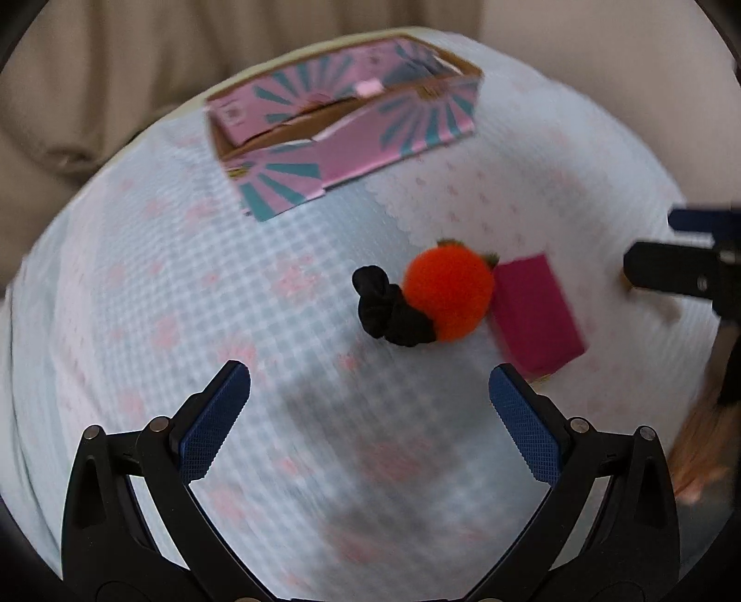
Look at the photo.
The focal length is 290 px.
1. Claim one: the pink-and-teal patterned cardboard box @ column 312, row 124 is longer than the black fabric scrunchie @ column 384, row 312. Claim two: the pink-and-teal patterned cardboard box @ column 312, row 124 is shorter than the black fabric scrunchie. Which one can be rejected, claim one or claim two?
claim two
2. From one position equally far from both, which of the black fabric scrunchie or the pink-and-teal patterned cardboard box @ column 312, row 124 would only fit entirely in the frame at a wider zoom?
the pink-and-teal patterned cardboard box
